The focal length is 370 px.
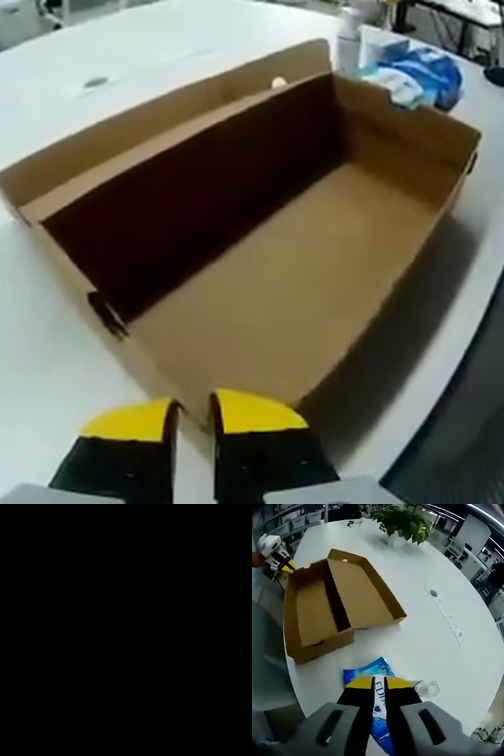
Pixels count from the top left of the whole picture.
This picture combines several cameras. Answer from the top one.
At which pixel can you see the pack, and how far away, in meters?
(420,73), 0.459 meters

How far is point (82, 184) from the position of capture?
0.320m

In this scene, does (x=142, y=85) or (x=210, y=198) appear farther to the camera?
(x=142, y=85)

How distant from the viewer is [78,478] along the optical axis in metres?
0.065

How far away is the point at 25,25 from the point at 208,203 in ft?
10.128

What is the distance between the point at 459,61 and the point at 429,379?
0.778m

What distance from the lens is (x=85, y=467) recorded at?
69mm

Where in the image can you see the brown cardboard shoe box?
[279, 226]

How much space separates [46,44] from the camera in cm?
74.1

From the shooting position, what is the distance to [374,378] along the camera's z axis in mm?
218

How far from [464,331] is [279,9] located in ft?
3.254

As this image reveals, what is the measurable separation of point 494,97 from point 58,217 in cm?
72.1

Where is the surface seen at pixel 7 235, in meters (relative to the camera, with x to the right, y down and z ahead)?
(-0.224, -0.013, 0.291)

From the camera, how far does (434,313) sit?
251 millimetres

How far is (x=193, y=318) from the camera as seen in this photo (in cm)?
24.3

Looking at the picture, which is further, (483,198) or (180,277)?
(483,198)

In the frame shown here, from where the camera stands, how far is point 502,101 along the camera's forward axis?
539 mm

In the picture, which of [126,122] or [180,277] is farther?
[126,122]

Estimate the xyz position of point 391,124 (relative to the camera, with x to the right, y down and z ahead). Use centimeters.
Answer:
(13.1, -11.3, 30.8)
